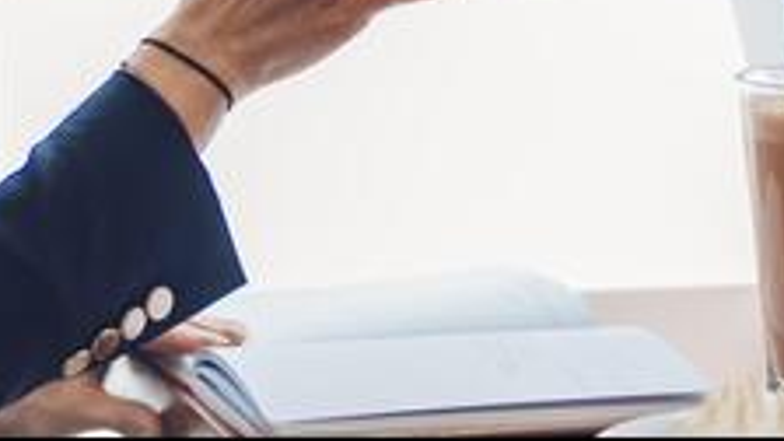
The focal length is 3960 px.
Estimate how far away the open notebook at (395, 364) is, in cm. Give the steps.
Edges: (153, 364), (695, 364)
True size ≈ 26.1 cm
Apparent size = 695 - 153 = 542 px
Distance from the camera = focal length · true size / apparent size = 3960 · 26.1 / 542 = 190.7 cm
